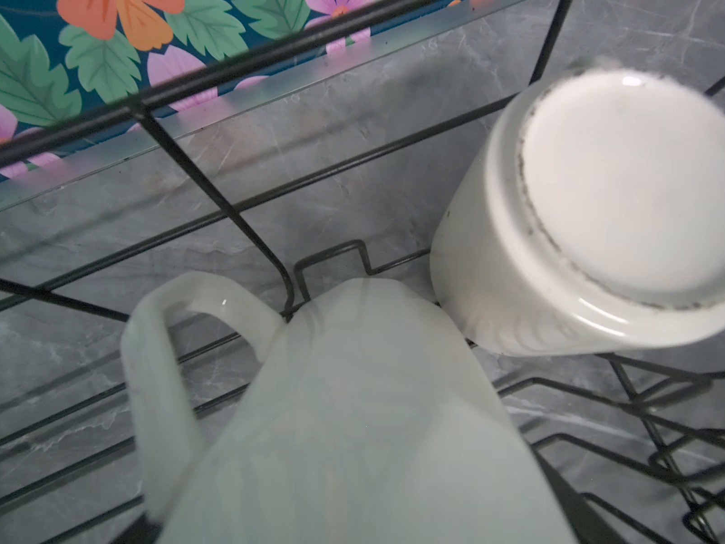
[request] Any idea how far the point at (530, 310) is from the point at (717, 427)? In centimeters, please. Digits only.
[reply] 18.7
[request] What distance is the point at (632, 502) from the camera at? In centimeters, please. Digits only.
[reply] 15.0
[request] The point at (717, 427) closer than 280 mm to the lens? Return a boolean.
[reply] True
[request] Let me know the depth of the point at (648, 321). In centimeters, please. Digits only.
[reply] 5.8
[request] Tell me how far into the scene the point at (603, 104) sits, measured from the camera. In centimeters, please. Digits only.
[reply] 6.8
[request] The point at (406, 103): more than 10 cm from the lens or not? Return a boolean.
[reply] True
